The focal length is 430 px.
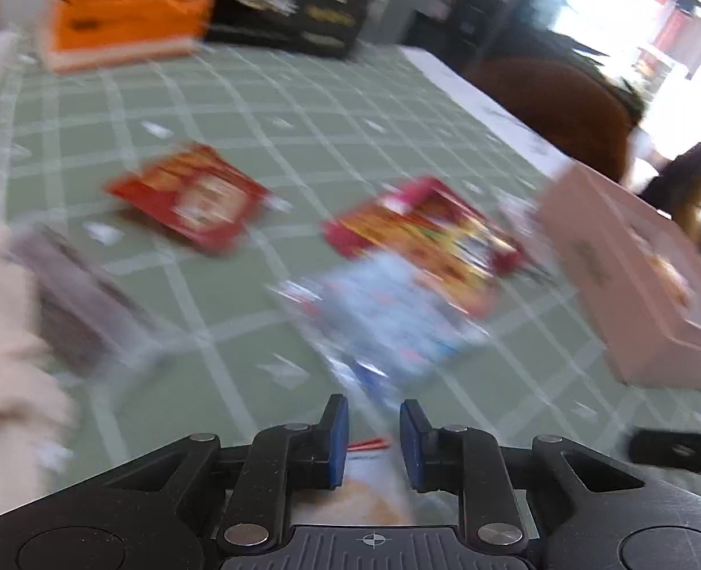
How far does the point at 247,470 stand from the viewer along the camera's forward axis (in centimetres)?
7.8

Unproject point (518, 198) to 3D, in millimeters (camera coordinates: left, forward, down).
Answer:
(-160, 385, -84)

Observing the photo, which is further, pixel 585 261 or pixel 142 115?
pixel 585 261

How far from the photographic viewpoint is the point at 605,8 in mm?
2252

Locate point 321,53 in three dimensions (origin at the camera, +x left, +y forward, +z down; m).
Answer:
(0.038, 0.472, -0.284)

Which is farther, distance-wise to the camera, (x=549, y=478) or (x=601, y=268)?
(x=601, y=268)

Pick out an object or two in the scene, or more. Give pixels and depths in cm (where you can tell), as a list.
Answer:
- light blue packet [383, 311]: 19.7 cm
- green checked tablecloth [233, 116]: 29.9 cm
- pink box [635, 282]: 25.7 cm
- small red sachet [193, 202]: 19.9 cm
- pale snack packet [371, 493]
- red-and-yellow pouch [423, 237]: 25.7 cm

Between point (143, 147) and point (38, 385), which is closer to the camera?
point (38, 385)

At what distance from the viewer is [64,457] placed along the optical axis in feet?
0.373

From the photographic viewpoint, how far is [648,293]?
0.247m

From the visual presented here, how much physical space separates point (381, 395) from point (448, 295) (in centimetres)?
6.6

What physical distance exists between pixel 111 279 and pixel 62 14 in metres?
0.260

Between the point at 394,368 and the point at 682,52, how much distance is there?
3.451 metres

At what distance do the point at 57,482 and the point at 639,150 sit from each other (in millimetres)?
2397

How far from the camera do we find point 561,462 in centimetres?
7.7

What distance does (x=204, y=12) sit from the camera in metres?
0.333

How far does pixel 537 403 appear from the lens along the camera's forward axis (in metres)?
0.211

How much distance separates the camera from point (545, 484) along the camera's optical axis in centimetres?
7.6
